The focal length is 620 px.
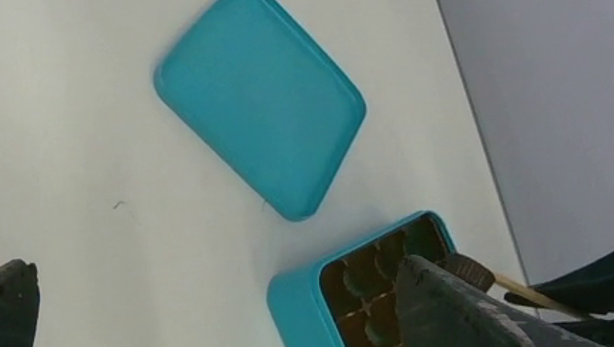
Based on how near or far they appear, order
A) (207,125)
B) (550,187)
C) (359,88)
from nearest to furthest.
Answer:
(207,125)
(359,88)
(550,187)

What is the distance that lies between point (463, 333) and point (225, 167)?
1.354 feet

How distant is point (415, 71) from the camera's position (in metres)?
0.756

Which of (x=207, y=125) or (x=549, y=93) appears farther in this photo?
(x=549, y=93)

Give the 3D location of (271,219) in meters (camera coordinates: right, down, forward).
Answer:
(-0.032, 0.040, 0.524)

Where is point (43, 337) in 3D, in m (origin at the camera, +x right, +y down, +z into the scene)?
(-0.165, 0.103, 0.363)

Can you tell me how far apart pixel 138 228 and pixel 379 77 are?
1.197 ft

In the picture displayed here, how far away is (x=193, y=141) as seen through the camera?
1.632ft

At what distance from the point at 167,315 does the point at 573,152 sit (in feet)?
1.915

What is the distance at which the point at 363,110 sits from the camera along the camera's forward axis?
2.121 ft

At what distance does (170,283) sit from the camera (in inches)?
17.20

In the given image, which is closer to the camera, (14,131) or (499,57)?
(14,131)

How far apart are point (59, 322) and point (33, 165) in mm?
107

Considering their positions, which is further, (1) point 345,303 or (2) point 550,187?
(2) point 550,187

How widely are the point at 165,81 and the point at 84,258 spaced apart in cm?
16.7

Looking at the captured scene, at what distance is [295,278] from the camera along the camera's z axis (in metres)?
0.474

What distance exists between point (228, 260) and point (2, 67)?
0.220 meters

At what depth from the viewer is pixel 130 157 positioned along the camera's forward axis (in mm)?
451

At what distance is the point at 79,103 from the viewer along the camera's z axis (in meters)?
0.438

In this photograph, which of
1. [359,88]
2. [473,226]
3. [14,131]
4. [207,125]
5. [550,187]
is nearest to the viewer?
[14,131]

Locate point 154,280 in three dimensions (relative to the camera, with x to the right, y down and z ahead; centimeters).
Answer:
(-11.0, 7.7, 42.9)

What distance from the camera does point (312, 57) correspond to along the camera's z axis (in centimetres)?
63.0

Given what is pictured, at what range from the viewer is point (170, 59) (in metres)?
0.506
